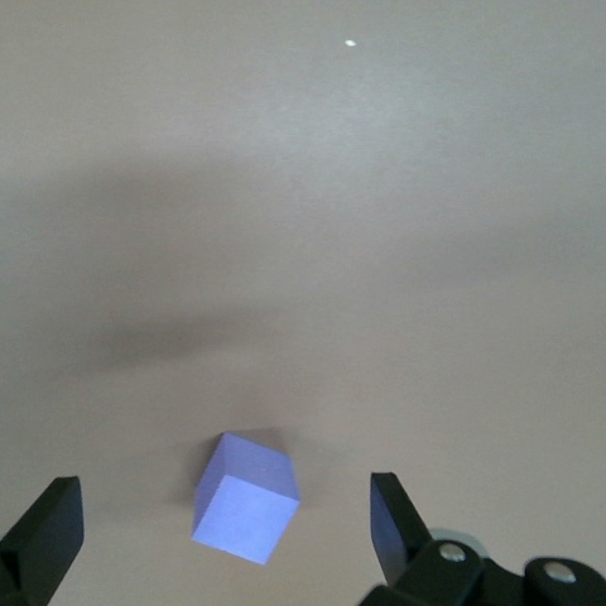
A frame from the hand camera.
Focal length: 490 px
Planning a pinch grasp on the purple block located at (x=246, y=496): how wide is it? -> 78 millimetres.
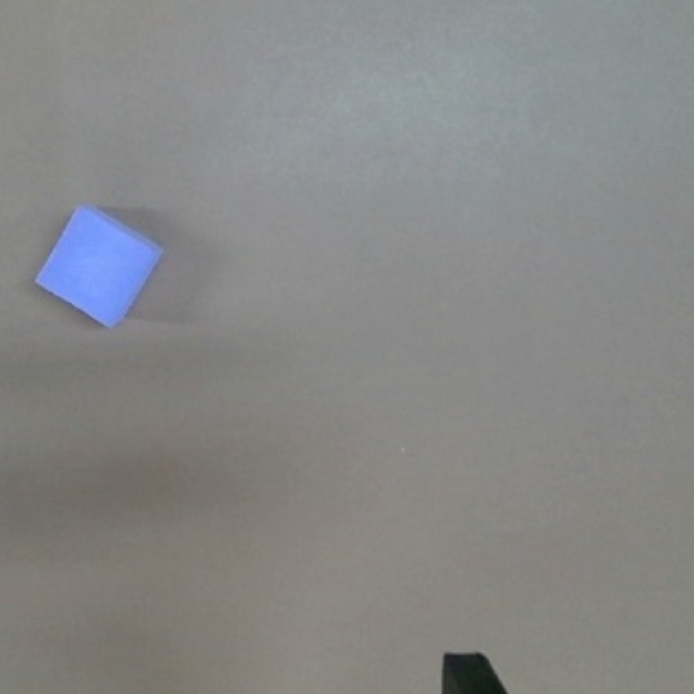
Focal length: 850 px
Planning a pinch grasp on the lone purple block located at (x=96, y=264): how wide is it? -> 63 millimetres.
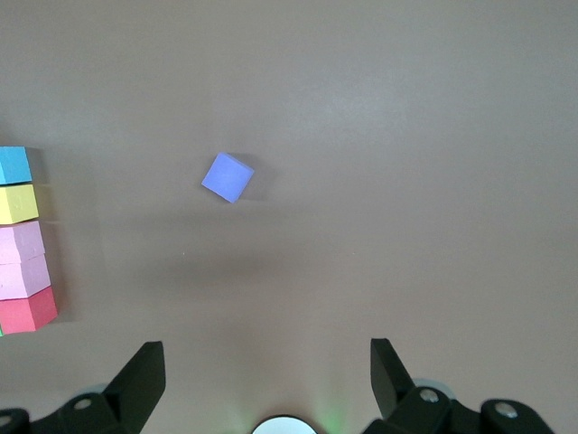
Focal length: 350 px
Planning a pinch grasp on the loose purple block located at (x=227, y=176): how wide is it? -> 63 millimetres.
